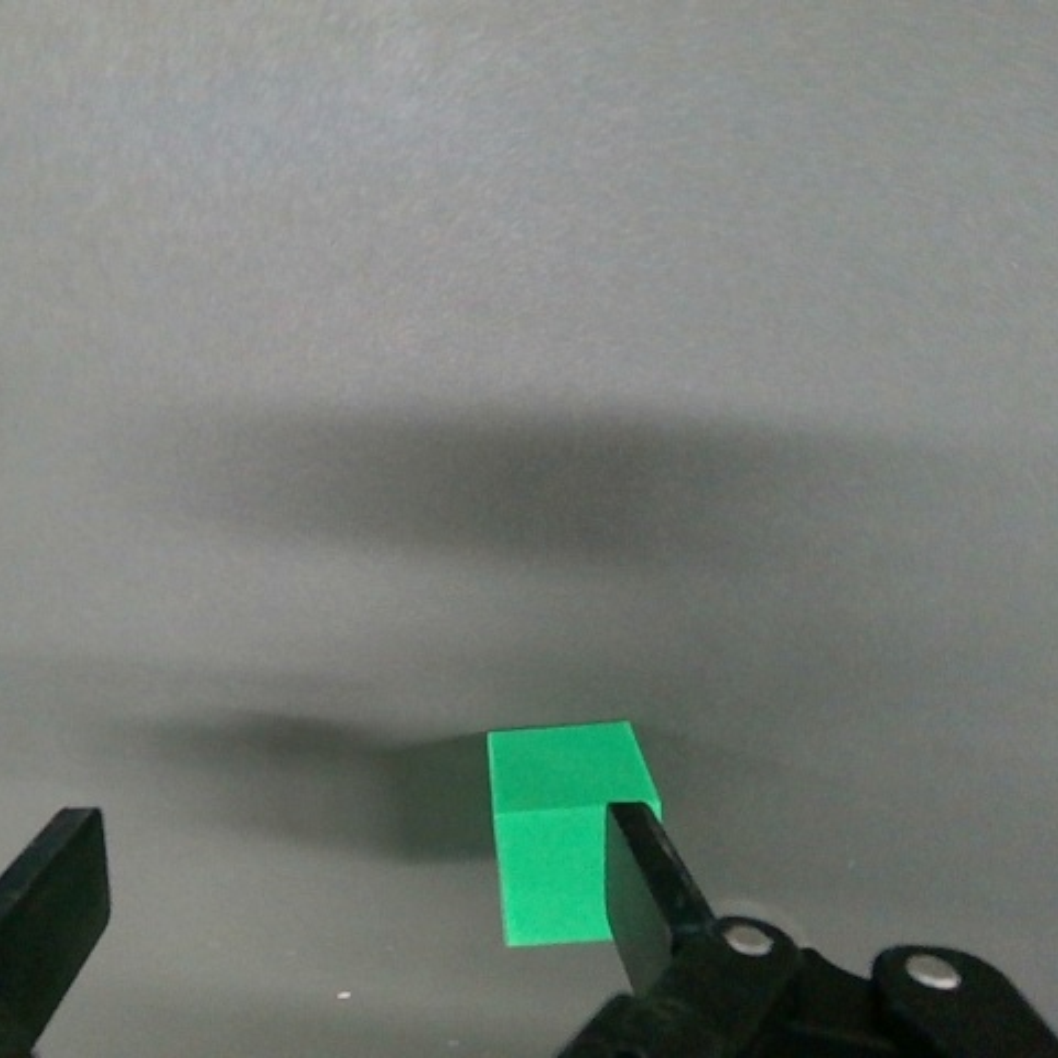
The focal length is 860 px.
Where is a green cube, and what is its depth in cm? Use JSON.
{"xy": [554, 776], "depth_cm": 19.2}
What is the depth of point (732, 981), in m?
0.097
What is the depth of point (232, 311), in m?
0.184
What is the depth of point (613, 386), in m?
0.184
